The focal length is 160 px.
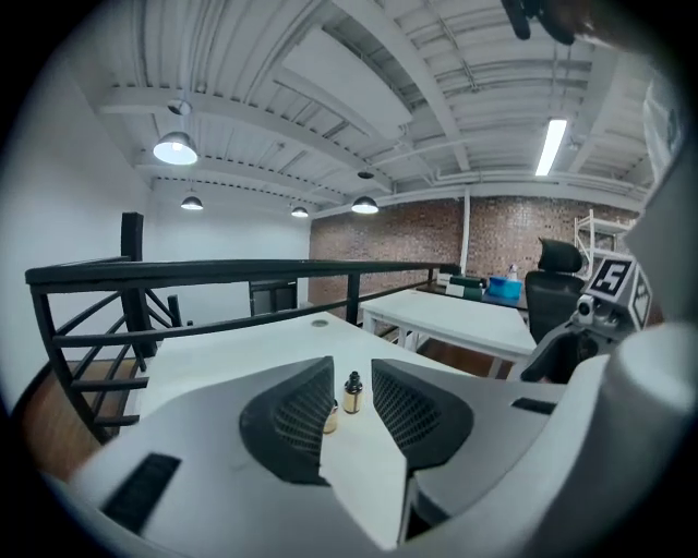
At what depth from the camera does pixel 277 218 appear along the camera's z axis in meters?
5.274

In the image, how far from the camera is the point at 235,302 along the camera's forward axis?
445.1 centimetres

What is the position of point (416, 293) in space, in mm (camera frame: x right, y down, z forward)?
(481, 149, 1193)

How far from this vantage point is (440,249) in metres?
3.414

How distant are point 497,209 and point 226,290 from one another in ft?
23.293

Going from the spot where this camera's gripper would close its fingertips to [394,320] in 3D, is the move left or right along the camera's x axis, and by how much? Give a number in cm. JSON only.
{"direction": "right", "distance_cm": 19.6}

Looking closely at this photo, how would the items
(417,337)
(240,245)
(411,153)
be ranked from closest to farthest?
(417,337)
(411,153)
(240,245)

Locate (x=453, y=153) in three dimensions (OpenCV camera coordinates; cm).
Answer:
(182.1, -219.1, 230.2)

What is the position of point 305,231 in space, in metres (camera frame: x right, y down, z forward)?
(-1.793, -1.650, 6.147)

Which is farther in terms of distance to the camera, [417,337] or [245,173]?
[245,173]

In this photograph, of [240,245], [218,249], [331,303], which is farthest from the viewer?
[240,245]

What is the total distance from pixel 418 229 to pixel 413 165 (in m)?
1.536

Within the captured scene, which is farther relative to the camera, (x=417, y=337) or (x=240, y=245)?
(x=240, y=245)

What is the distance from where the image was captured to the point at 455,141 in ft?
5.307

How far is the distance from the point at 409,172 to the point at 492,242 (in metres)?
2.345

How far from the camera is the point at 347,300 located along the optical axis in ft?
3.114

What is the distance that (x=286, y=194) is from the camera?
513.1 centimetres

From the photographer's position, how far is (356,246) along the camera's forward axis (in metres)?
5.014

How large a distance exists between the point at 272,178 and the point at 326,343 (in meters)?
4.361

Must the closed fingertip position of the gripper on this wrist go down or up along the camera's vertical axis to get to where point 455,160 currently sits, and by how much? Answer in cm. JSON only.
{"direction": "up", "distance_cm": 226.2}

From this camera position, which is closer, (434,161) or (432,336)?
(432,336)

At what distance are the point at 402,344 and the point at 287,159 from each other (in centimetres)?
394.4

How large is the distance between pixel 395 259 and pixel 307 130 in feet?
11.105

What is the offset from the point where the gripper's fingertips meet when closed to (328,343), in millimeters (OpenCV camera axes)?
(-77, 154, 354)

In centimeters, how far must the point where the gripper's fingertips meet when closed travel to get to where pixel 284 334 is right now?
46.2

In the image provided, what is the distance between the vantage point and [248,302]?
478.4 centimetres

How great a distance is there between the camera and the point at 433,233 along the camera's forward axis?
3490 millimetres
